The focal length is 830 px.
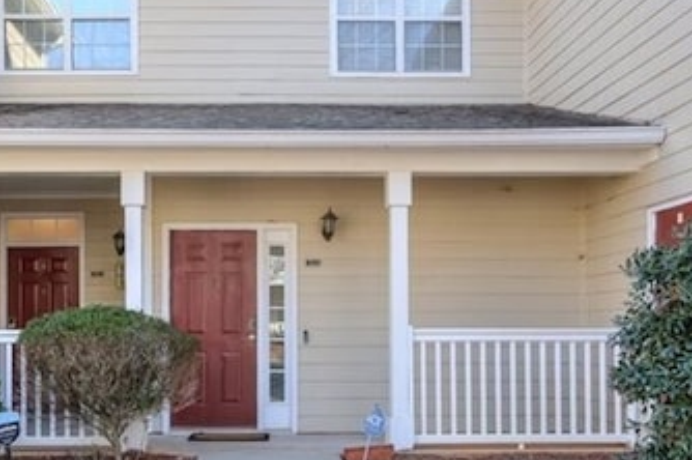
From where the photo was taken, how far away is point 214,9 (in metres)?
9.33

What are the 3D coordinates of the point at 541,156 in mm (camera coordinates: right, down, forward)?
(1677, -618, 7494)

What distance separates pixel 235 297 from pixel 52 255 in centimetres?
221

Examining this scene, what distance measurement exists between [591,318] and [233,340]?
3670mm

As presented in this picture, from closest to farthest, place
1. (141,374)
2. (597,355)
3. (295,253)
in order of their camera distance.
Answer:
(141,374) < (597,355) < (295,253)

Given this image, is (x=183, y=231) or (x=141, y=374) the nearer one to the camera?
(x=141, y=374)

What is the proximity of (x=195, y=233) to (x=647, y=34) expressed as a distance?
4634 mm

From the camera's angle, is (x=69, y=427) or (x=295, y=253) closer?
(x=69, y=427)

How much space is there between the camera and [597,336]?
7308 millimetres

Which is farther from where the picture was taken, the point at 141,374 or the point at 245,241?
the point at 245,241

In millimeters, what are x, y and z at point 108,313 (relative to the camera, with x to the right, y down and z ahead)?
(-1875, 660, 6416)

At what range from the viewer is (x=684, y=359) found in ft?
16.2

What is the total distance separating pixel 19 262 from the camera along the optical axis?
9.15m

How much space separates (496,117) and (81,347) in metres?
4.58

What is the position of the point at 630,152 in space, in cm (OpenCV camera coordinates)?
(239, -64, 741)

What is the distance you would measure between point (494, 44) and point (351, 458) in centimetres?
506

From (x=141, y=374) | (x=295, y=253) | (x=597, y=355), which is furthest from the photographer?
(x=295, y=253)

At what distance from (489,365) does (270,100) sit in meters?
3.66

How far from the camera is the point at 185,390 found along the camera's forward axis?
22.3 feet

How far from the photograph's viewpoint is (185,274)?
8.75 metres

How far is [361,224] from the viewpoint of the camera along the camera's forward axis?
897 cm

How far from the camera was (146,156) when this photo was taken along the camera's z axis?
23.5 ft

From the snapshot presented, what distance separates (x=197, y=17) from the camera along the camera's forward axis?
9.29 meters
